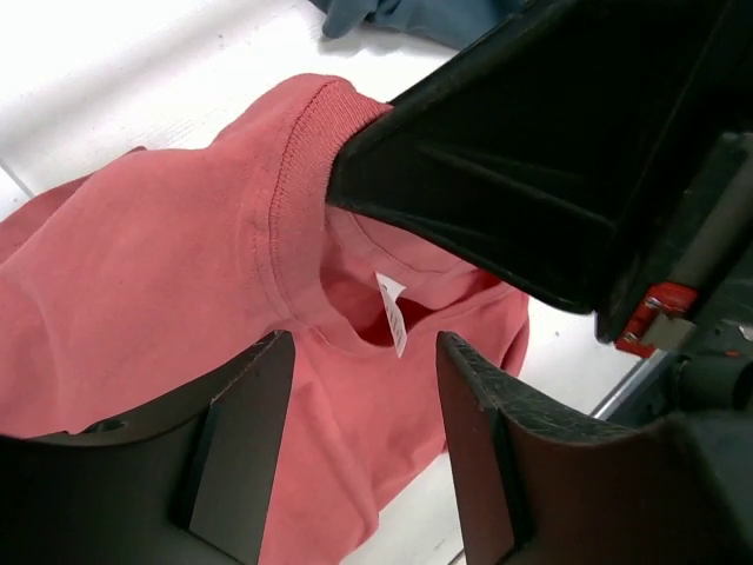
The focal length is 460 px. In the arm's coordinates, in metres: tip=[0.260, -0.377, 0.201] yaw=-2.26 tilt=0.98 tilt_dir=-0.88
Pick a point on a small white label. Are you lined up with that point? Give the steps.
Small white label: pixel (391, 288)
Spot straight below the gripper: (309, 329)
Gap right in the picture ≈ 0.021 m
Gap up in the picture ≈ 0.019 m
Picture right, in the arm's axes = (cos(yaw), sin(yaw)) = (cos(-2.26), sin(-2.26)) = (-0.636, -0.772)
Picture up, in the arm's axes = (-sin(yaw), cos(yaw)) = (0.772, -0.636)
Move = gap right × picture right + gap up × picture up = 0.021 × (-0.636, -0.772) + 0.019 × (0.772, -0.636) = (0.001, -0.028) m
New position = tip + move = (0.260, -0.377) + (0.001, -0.028) = (0.261, -0.405) m
Length of the move = √(0.001² + (-0.028)²) = 0.028 m
Lined up (within 0.02 m)? 0.028 ≥ 0.02, so no
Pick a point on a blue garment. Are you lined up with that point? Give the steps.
Blue garment: pixel (451, 22)
Spot straight below the gripper: (309, 329)
Gap right in the picture ≈ 0.104 m
Gap up in the picture ≈ 0.224 m
Picture right, in the arm's axes = (cos(yaw), sin(yaw)) = (cos(-2.26), sin(-2.26)) = (-0.636, -0.772)
Picture up, in the arm's axes = (-sin(yaw), cos(yaw)) = (0.772, -0.636)
Move = gap right × picture right + gap up × picture up = 0.104 × (-0.636, -0.772) + 0.224 × (0.772, -0.636) = (0.107, -0.223) m
New position = tip + move = (0.260, -0.377) + (0.107, -0.223) = (0.367, -0.600) m
Length of the move = √(0.107² + (-0.223)²) = 0.247 m
Lined up (within 0.02 m)? 0.247 ≥ 0.02, so no
